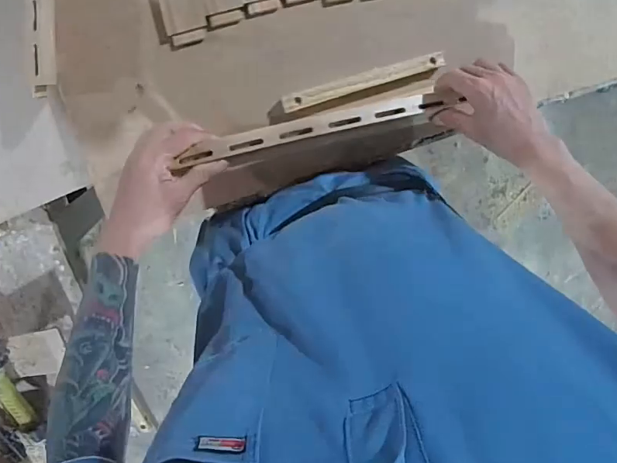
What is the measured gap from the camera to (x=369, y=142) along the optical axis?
1.719ft

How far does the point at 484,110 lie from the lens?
0.44 m

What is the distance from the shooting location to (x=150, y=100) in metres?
0.51

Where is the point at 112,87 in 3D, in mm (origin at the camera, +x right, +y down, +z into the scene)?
(-226, -166, 499)

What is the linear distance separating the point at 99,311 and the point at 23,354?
1.140ft

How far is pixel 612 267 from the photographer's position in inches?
14.28

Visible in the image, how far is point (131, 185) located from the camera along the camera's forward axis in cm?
42.4

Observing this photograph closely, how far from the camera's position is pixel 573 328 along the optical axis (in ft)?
0.88

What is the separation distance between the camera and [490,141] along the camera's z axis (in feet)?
1.46

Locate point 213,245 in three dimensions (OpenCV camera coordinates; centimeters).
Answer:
(-12.0, 1.7, 59.2)

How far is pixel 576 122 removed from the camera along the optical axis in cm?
156.4

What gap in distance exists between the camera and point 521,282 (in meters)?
0.33

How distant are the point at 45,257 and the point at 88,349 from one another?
317 mm

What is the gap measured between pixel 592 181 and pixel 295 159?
32.2 cm

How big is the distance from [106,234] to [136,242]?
3.5 cm

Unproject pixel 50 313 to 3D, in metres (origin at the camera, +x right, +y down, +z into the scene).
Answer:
(-0.394, 0.132, 0.648)
